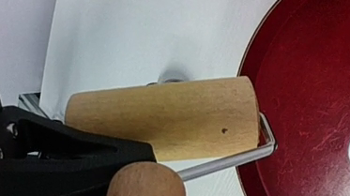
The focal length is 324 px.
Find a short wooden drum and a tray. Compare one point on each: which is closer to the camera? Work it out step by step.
Short wooden drum: at (164, 121), depth ≈ 15.2 cm
Tray: at (300, 73), depth ≈ 27.4 cm
Depths: 15.2 < 27.4
Closer to the camera: short wooden drum
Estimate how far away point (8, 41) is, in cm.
57.1
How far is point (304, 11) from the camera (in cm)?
25.9
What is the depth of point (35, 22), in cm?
58.6
